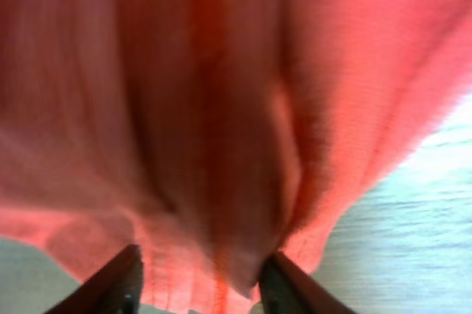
Give the end-effector-frame move to the cloth located at (182, 126), all three parts. Answer in inches.
Answer:
left 0.2 inches; up 1.7 inches; forward 0.4 inches
